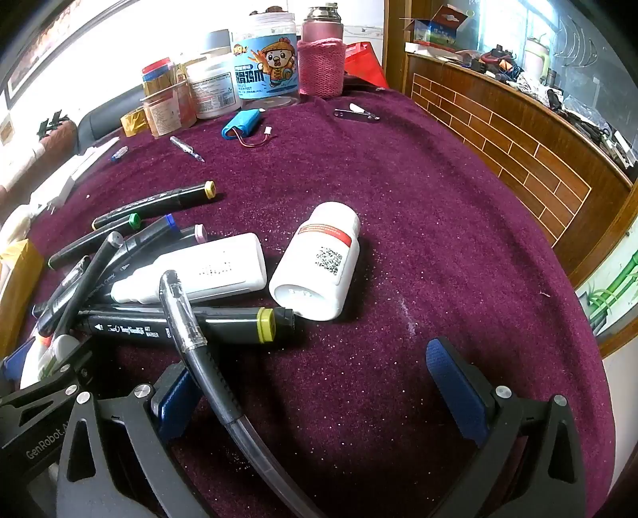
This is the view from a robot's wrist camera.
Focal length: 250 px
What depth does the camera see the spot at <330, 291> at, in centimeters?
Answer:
9.7 centimeters or so.
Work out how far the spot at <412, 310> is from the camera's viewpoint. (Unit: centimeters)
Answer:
Approximately 12.2 centimeters.
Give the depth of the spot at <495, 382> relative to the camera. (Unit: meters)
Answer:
Maybe 0.094 meters.
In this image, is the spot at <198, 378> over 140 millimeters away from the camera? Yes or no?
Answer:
No.
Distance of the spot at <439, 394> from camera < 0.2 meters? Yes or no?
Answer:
Yes.
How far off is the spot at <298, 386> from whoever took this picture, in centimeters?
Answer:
I'd estimate 10.1 centimeters.
